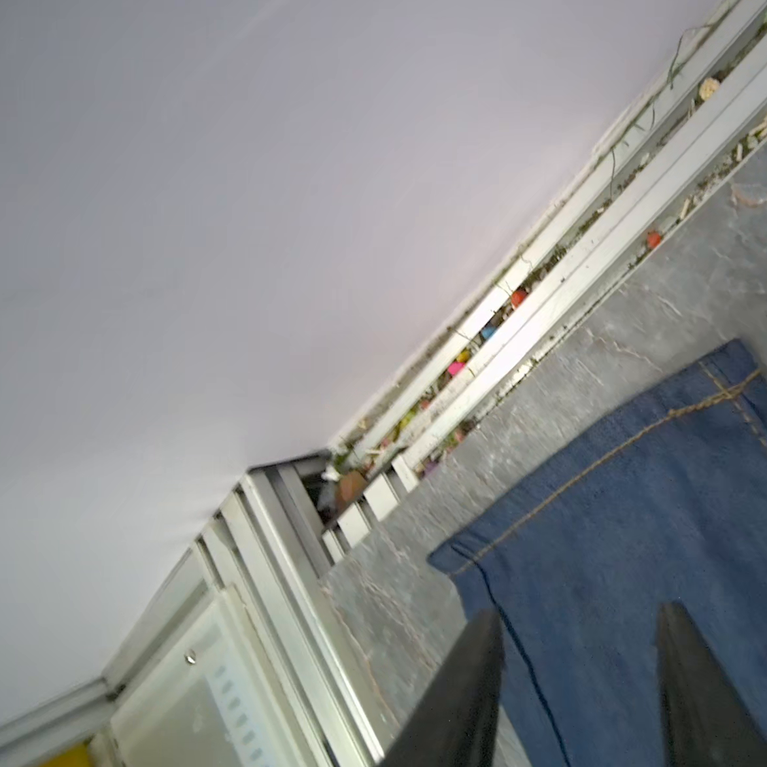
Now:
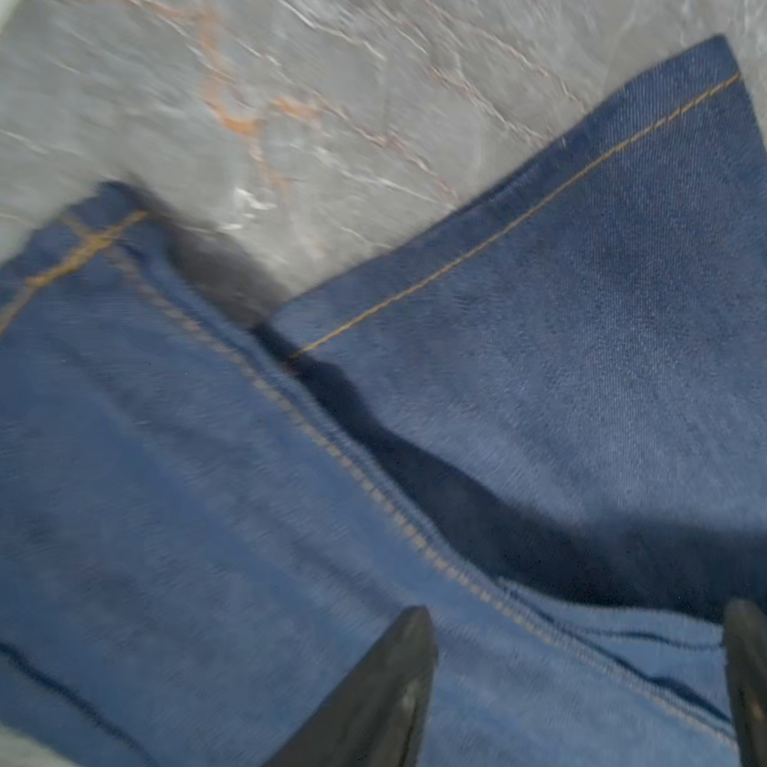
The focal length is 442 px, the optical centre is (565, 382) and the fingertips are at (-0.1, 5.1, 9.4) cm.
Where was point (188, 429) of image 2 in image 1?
[742, 564]
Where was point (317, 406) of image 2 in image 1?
out of view
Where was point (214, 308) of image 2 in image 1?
out of view
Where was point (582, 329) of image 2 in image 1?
out of view
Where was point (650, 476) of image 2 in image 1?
out of view
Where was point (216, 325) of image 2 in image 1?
out of view
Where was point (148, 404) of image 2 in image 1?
[718, 530]
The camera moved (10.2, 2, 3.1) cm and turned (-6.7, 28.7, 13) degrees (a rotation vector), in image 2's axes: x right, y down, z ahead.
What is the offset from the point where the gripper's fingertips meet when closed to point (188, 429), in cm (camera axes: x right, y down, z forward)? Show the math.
Same point in image 1: (742, 564)
Lens distortion: small
Without the rotation = (742, 564) rotated by (6.7, -28.7, -13) degrees = (538, 479)
Shift in x = 538 - 188 = 350 px
Pixels from centre = 538 - 565 = -27 px
Depth = (focal length * move right - pixels from centre * move ahead) / shift = (442 * 10.2 - (-27) * 3.1) / 350 = (4508.4 - (-83.7)) / 350 = 4592.1 / 350 = 13.1 cm
Right of the camera = (x - centre x) * depth / focal length = (188 - 565) * 13.1 / 442 = -11.2 cm
Down from the camera = (y - centre y) * depth / focal length = (429 - 382) * 13.1 / 442 = 1.4 cm
Offset = (right, down, depth) - fingertips = (-11.2, 1.4, 13.1) - (-0.1, 5.1, 9.4) = (-11.1, -3.7, 3.7) cm
Between the fingers? no
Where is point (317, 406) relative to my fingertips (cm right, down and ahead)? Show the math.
Same point in image 1: out of view, so can't triangulate
Depth ~ 13.7 cm
Right of the camera = (x - centre x) * depth / focal length = (317 - 565) * 13.7 / 442 = -7.7 cm
Down from the camera = (y - centre y) * depth / focal length = (406 - 382) * 13.7 / 442 = 0.7 cm
Offset = (right, down, depth) - fingertips = (-7.7, 0.7, 13.7) - (-0.1, 5.1, 9.4) = (-7.6, -4.4, 4.3) cm
Between the fingers? no
